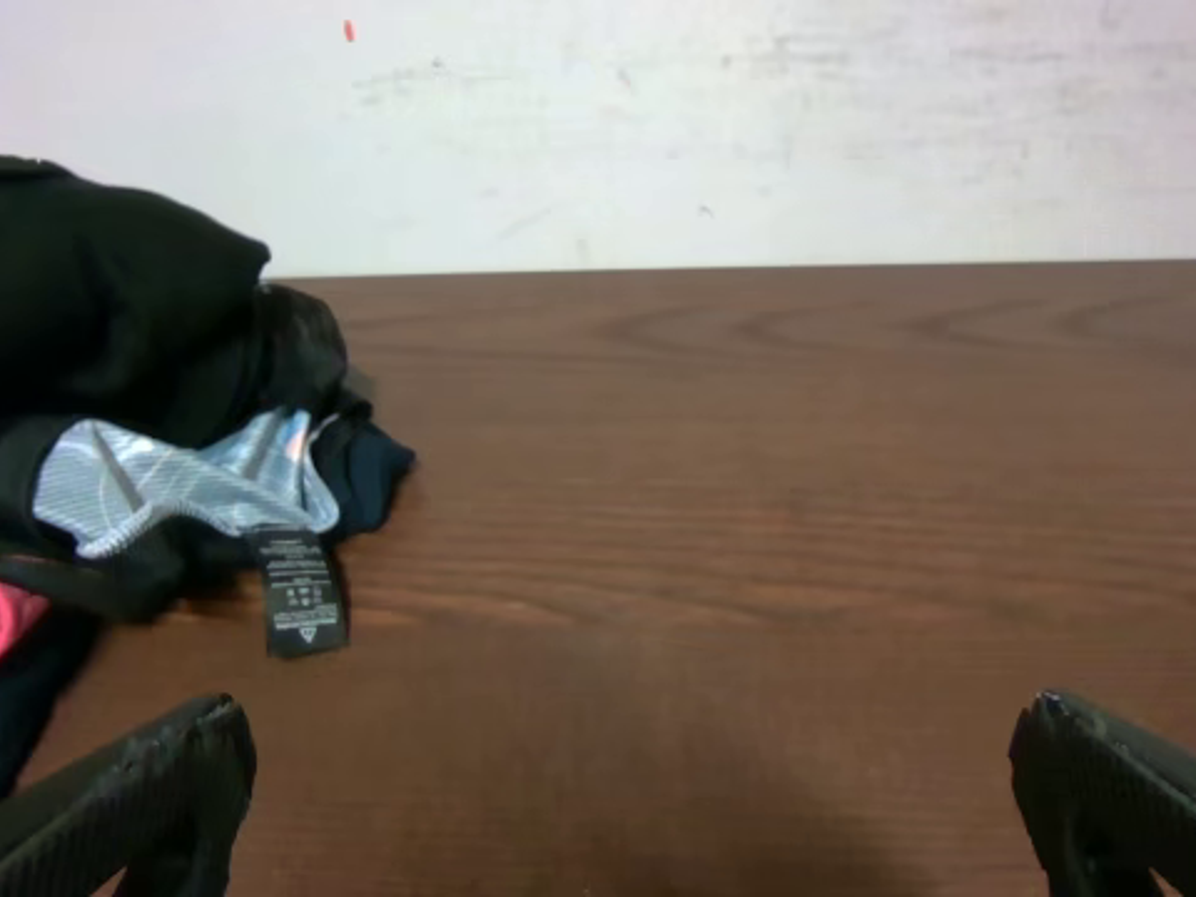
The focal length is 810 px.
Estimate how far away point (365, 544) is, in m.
0.36
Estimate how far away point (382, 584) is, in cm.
33.7
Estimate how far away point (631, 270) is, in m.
0.60
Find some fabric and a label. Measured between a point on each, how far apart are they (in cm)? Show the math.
Fabric: pixel (123, 482), depth ≈ 27.9 cm
Label: pixel (307, 621), depth ≈ 29.9 cm
Difference across the image ≈ 7.7 cm
Depth difference = 29.9 − 27.9 = 2.0 cm
Total distance = √(difference across the image² + depth difference²) = √(7.7² + 2.0²) = 8.0 cm
